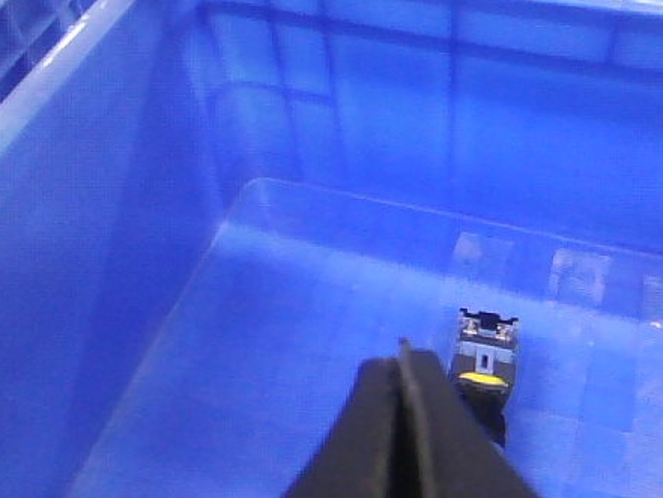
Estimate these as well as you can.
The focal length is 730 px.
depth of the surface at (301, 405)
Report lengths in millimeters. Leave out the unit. 361
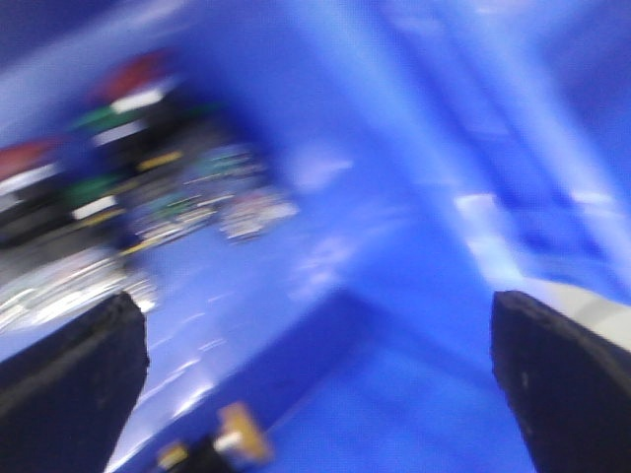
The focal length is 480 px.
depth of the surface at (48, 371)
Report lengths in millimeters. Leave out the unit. 79
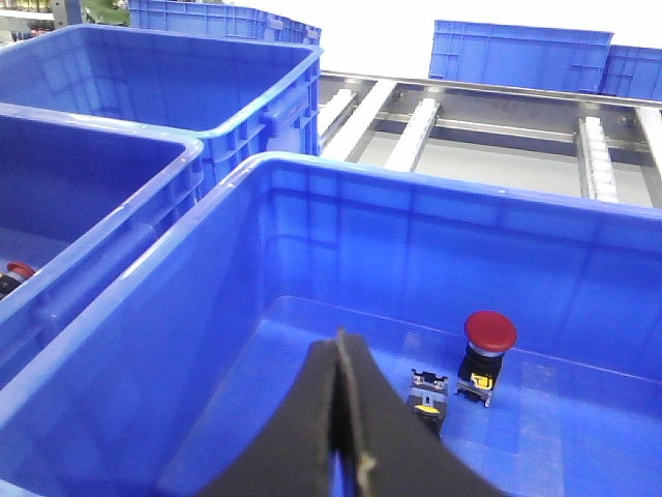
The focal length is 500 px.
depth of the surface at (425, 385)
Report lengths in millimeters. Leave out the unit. 386
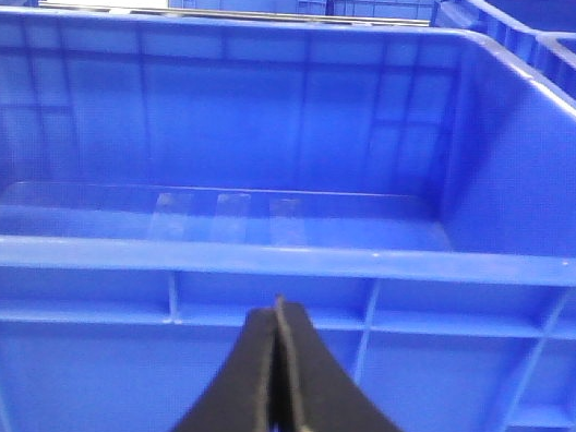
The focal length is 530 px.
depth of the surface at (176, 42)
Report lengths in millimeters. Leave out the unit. 419
